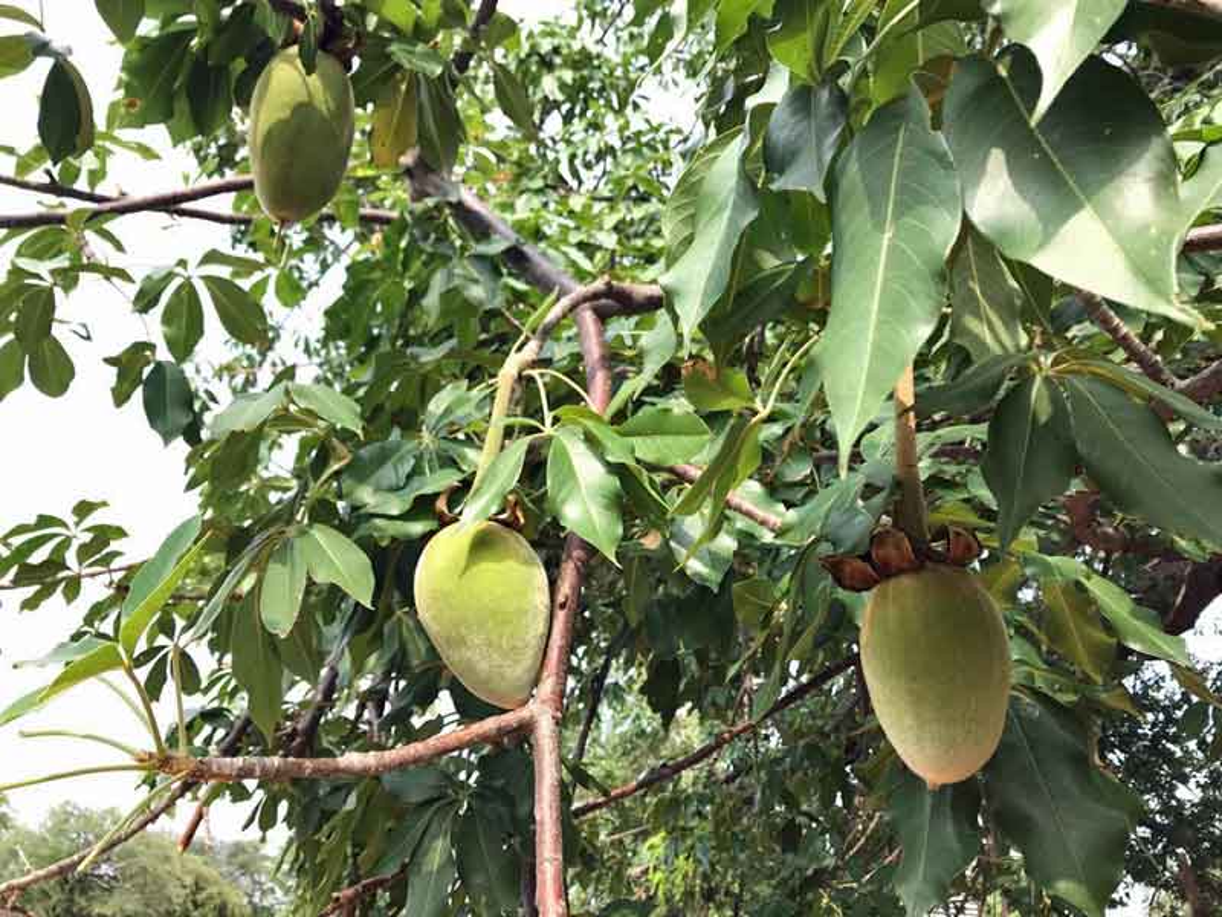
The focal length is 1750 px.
> how long is the brown calyx @ (900, 557) actually, not in the image
A. 0.09 m B. 0.17 m
A.
> how long the green oval fruit @ (937, 670) in real life
A. 0.20 m B. 0.12 m
B.
> Identify the one closer to the camera: the brown calyx @ (900, 557) or the small twig @ (714, 743).
A. the small twig B. the brown calyx
B.
> How wide is the green oval fruit @ (937, 670) from the gripper's point of view?
A. 0.05 m B. 0.03 m C. 0.08 m D. 0.02 m
C.
> Length of the straight line joining the brown calyx @ (900, 557) and the fruit stem @ (908, 462)?
A. 0.04 m B. 0.06 m C. 0.16 m D. 0.10 m
B.
> Check whether the width of the thick brown branch @ (352, 758) is under 0.031 m.
A. Yes B. No
A.
